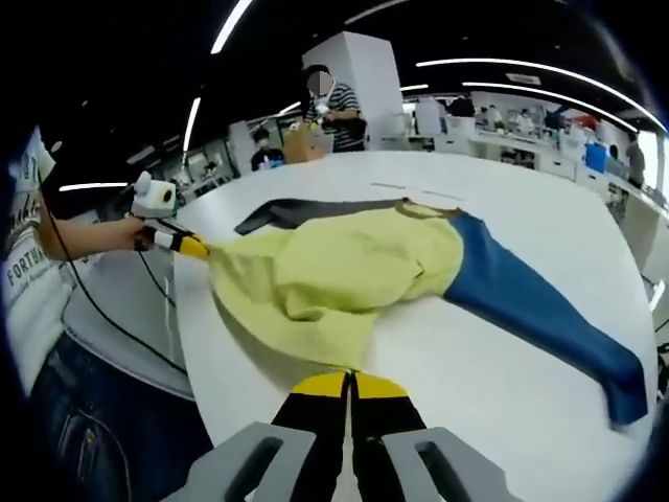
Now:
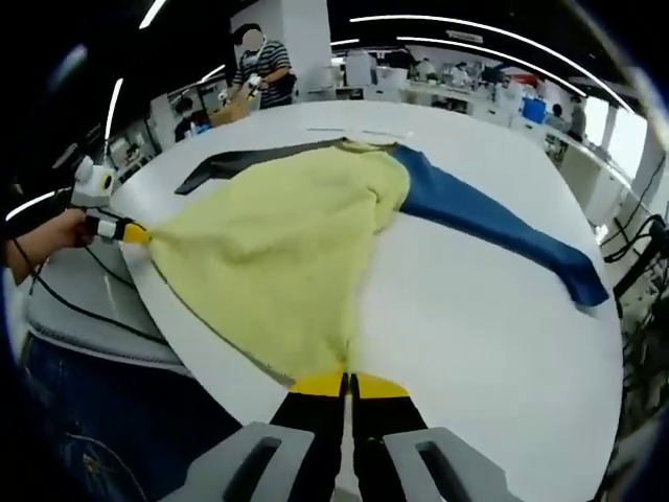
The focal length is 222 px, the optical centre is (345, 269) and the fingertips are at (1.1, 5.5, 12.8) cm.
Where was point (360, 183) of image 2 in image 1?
[411, 253]
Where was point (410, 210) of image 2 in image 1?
[454, 297]
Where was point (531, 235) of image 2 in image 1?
[581, 335]
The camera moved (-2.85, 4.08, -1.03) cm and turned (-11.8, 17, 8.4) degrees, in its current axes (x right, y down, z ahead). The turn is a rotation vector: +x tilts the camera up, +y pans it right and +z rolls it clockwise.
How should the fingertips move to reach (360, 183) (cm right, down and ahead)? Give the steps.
Same point in image 1: (411, 253)
Lens distortion: too large to triangulate
Depth: about 26.9 cm
Right of the camera: about 1.8 cm
Down from the camera: about -11.0 cm
Offset = (right, down, depth) - fingertips = (1.8, -11.0, 26.9) - (1.1, 5.5, 12.8) = (0.7, -16.5, 14.1) cm
Between the fingers? no
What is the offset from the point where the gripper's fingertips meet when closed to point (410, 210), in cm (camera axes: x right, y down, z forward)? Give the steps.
Same point in image 1: (454, 297)
Lens distortion: too large to triangulate
Depth: about 24.8 cm
Right of the camera: about 7.6 cm
Down from the camera: about -6.9 cm
Offset = (right, down, depth) - fingertips = (7.6, -6.9, 24.8) - (1.1, 5.5, 12.8) = (6.5, -12.4, 12.0) cm
Between the fingers? no
